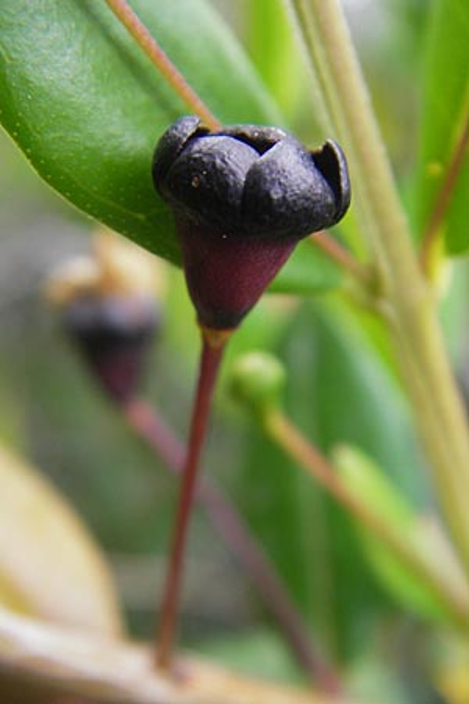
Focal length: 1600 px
quick check: the green unripe bud or the myrtle fruit near 243,207 closer to cam? Return JSON. Answer: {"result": "myrtle fruit"}
I'm curious how long the fruit stem near 188,498 is. In m, please. Return JSON. Answer: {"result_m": 0.015}
